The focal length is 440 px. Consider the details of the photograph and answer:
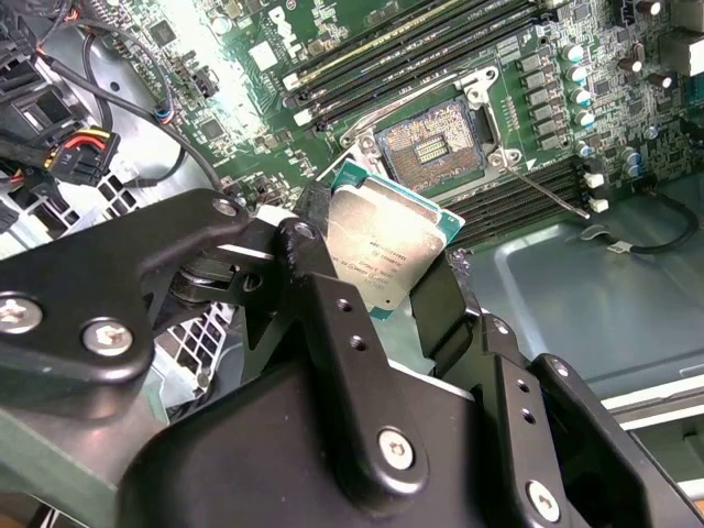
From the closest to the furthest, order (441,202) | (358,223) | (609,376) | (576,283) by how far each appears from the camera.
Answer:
(358,223) → (609,376) → (576,283) → (441,202)

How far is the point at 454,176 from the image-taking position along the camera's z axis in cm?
29.0

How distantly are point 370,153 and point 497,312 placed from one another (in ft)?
0.43

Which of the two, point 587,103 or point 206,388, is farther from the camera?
point 206,388

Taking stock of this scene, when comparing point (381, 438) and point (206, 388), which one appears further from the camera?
point (206, 388)

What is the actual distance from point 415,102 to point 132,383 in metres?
0.24

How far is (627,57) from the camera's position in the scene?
0.25 meters

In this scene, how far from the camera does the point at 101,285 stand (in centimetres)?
7.1

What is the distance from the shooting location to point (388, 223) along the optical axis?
14.3 cm

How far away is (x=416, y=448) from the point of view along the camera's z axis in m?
0.07

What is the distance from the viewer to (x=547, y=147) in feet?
0.89

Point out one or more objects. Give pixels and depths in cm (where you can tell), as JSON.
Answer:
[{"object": "cpu", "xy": [391, 248], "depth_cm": 14.7}, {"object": "thin wire lever", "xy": [558, 201]}]

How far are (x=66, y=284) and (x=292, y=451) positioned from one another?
0.04 meters

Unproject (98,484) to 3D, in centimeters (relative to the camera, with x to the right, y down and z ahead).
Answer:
(-3.3, 2.9, 5.7)

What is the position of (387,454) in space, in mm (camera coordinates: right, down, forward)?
(5, 28, 62)

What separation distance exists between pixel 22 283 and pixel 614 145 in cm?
31.4

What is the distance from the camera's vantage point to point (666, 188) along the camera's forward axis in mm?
290

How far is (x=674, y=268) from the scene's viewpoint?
0.24 metres
